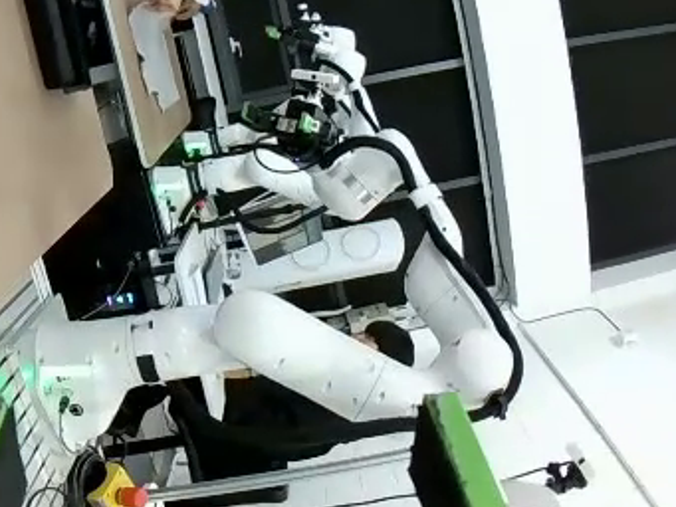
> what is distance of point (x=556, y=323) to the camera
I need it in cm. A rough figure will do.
Roughly 502 centimetres
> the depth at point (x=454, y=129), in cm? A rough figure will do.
Roughly 508 centimetres
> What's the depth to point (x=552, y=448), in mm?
Roughly 3675 millimetres
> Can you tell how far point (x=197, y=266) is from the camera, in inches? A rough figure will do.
Roughly 94 inches
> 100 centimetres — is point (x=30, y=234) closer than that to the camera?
Yes
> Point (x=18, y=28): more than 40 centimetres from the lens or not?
Yes
